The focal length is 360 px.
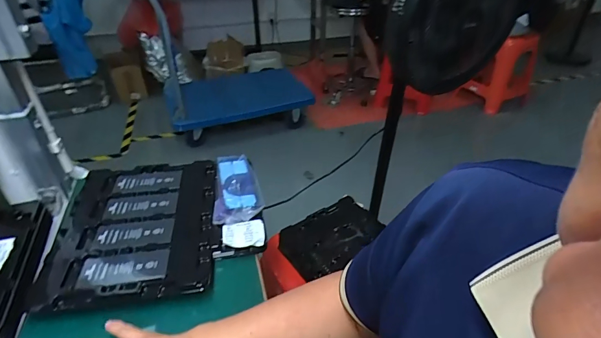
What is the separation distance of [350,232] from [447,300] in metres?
0.631

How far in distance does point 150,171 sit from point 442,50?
2.109ft

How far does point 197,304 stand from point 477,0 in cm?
73.3

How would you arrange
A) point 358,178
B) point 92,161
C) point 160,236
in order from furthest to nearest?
point 92,161 > point 358,178 > point 160,236

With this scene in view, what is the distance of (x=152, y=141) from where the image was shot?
220.8 cm

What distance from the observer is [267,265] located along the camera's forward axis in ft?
2.832

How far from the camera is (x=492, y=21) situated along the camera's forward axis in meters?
0.766

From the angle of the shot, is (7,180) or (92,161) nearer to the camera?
(7,180)

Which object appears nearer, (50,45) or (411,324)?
(411,324)

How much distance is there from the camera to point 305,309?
0.411 meters

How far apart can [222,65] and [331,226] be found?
6.531 feet

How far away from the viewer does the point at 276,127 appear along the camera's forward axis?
227.5 cm

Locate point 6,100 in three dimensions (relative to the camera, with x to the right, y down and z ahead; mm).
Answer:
(-415, -97, 515)

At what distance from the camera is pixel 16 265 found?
47.5 centimetres

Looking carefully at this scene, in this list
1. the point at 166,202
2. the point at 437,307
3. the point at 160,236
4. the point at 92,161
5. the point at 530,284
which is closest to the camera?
the point at 530,284

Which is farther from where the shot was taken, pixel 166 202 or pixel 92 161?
pixel 92 161

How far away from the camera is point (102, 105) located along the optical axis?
2534 mm

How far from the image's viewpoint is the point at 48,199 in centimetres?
60.9

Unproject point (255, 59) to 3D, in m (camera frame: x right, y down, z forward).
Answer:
(-0.329, -0.803, 2.670)

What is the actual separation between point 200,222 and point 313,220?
0.373m

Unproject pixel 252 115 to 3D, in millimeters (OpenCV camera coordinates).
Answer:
(-267, -296, 2020)

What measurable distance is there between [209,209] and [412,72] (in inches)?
20.98

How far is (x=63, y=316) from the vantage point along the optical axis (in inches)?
17.29
